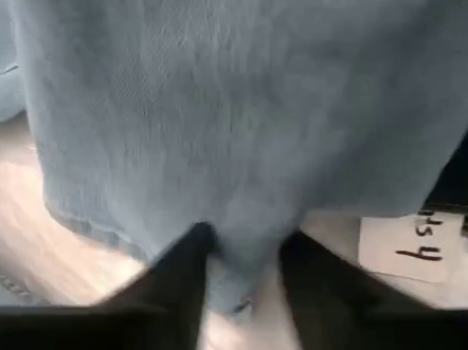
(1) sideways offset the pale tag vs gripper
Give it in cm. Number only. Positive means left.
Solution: -7
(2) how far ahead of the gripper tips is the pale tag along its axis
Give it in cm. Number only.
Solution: 2
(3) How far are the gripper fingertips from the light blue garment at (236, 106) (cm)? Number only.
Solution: 4
